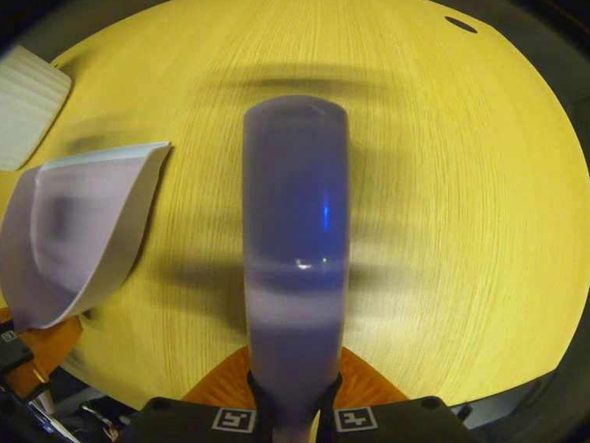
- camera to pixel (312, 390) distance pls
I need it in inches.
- 3.0 inches
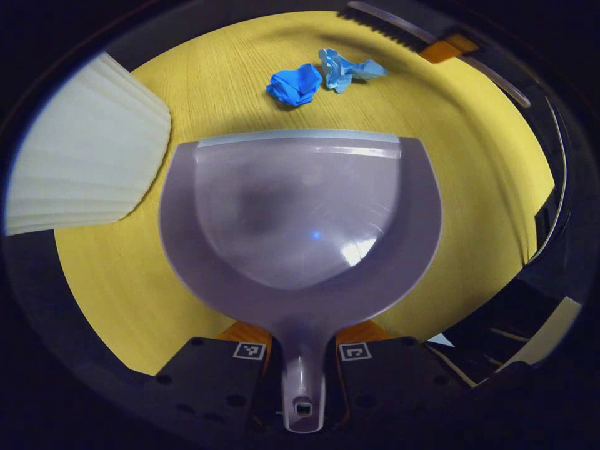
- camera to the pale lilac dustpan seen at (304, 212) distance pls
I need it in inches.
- 6.2 inches
